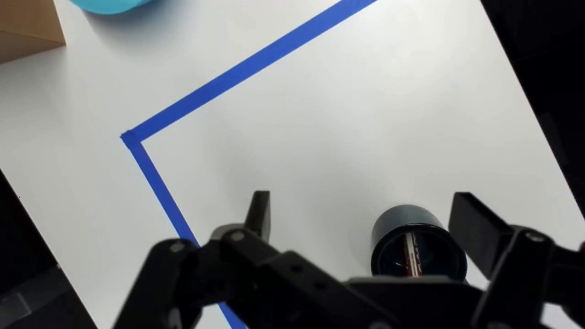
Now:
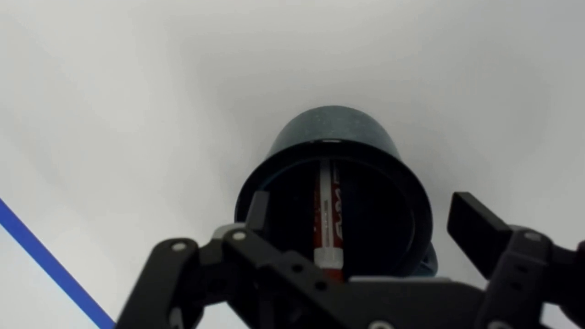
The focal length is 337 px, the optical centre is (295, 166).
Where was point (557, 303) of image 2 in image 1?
on the gripper
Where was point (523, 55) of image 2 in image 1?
[506, 186]
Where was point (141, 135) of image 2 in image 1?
[300, 222]
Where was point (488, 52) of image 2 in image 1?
[488, 184]
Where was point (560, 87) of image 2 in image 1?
[528, 202]
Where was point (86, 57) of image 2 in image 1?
[278, 182]
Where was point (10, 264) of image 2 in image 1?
hidden
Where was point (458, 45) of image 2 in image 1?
[472, 181]
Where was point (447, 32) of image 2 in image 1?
[466, 175]
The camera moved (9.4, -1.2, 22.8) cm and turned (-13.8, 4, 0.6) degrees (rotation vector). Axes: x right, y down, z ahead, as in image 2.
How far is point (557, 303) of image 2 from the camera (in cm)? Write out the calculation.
In image 1: it moves with the camera, so can't triangulate
Estimated depth: about 11.5 cm
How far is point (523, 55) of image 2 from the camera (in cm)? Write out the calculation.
In image 1: (506, 186)
Lens distortion: small
With the camera's turn undone = (506, 186) rotated by (13.8, -4, -0.6) degrees = (477, 103)
Shift in y = 103 - 55 = 48 px
Pixels from centre = 103 - 166 = -63 px
Depth = (focal length * move down - pixels from centre * move ahead) / shift = (337 * (-1.2) - (-63) * 22.8) / 48 = (-404.4 - (-1436.4)) / 48 = 1032 / 48 = 21.5 cm
